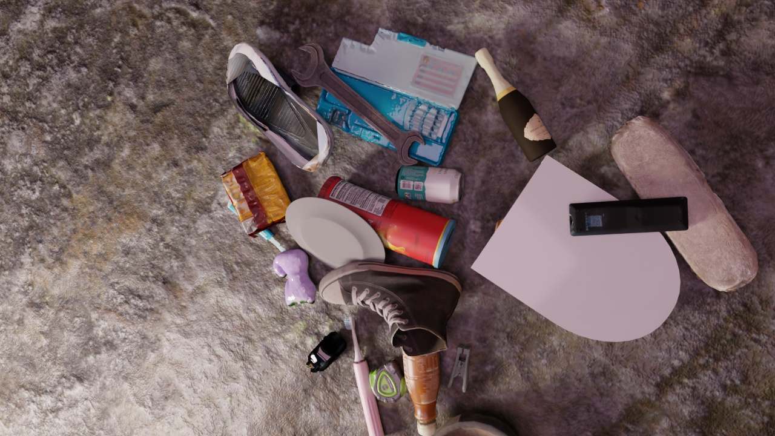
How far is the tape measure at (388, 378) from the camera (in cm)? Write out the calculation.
Opposite edges: (380, 366), (397, 400)
Actual size across the view ≈ 6.4 cm
Apparent size = √((397 − 380)² + (400 − 366)²) = 38 px
Focal length ≈ 560 px
Distance = focal length × actual size / apparent size = 560 × 6.4 / 38 = 94.3 cm
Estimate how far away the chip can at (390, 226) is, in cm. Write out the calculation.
Opposite edges: (317, 196), (449, 245)
Actual size across the view ≈ 22.4 cm
Apparent size = √((449 − 317)² + (245 − 196)²) = 141 px
Distance = focal length × actual size / apparent size = 560 × 22.4 / 141 = 89.0 cm
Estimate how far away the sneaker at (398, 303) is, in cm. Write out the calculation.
Opposite edges: (318, 287), (457, 304)
Actual size across the view ≈ 22.1 cm
Apparent size = √((457 − 318)² + (304 − 287)²) = 140 px
Distance = focal length × actual size / apparent size = 560 × 22.1 / 140 = 88.4 cm
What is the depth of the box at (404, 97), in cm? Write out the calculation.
Opposite edges: (331, 68), (458, 115)
Actual size across the view ≈ 21.6 cm
Apparent size = √((458 − 331)² + (115 − 68)²) = 135 px
Distance = focal length × actual size / apparent size = 560 × 21.6 / 135 = 89.6 cm
